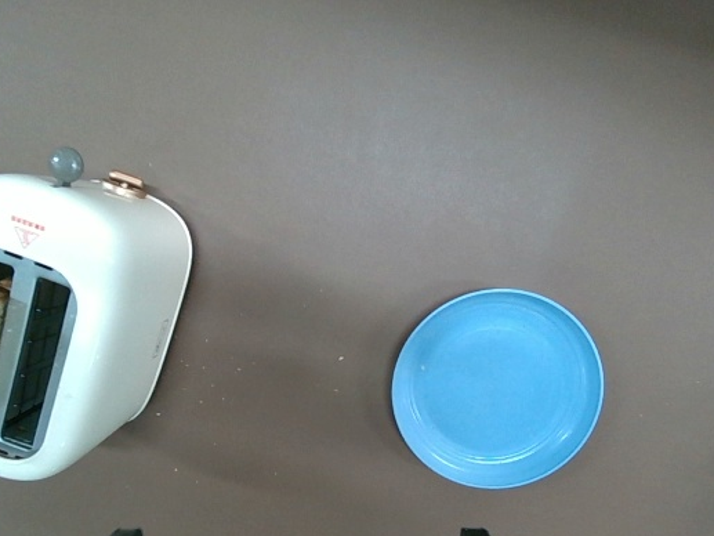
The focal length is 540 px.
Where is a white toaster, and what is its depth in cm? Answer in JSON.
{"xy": [113, 318], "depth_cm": 38.2}
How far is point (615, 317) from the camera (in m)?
0.51
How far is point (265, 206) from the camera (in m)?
0.51
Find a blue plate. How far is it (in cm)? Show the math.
Location: (499, 388)
Edges: (391, 388), (604, 388)
Size in pixels = 604 - 391 = 213 px
True size ≈ 20.2 cm
Depth = focal length * true size / size in pixels = 540 * 20.2 / 213 = 51.2 cm
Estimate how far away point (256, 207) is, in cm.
50.9
